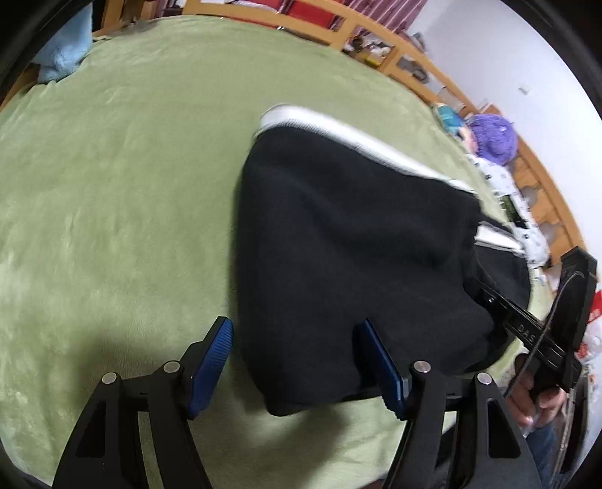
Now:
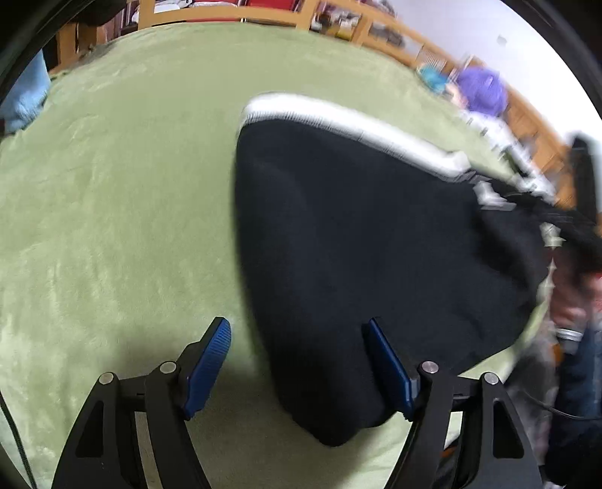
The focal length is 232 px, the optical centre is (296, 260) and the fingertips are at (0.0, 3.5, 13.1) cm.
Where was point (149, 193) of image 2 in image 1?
[180, 169]
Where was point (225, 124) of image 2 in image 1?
[254, 123]
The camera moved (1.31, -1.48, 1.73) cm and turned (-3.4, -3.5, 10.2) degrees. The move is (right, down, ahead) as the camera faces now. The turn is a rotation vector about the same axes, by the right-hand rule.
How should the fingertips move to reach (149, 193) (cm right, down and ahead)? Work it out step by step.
Same point in image 1: (180, 169)
Lens distortion: too large to triangulate
Depth ≈ 13.8 cm
Right of the camera ≈ -10.5 cm
Down from the camera ≈ -4.8 cm
From the fingertips = (right, down, depth) - fingertips = (-10.5, -4.8, 13.8) - (0.0, 3.5, 13.1) = (-10.5, -8.3, 0.7) cm
If I closed now, would that point be between the fingertips? no
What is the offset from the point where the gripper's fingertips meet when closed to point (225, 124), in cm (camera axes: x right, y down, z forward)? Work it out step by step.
Same point in image 1: (254, 123)
Lens distortion: too large to triangulate
Depth ≈ 19.0 cm
Right of the camera ≈ -6.9 cm
Down from the camera ≈ -13.2 cm
From the fingertips = (right, down, depth) - fingertips = (-6.9, -13.2, 19.0) - (0.0, 3.5, 13.1) = (-6.9, -16.7, 5.9) cm
If I closed now, would that point be between the fingertips? no
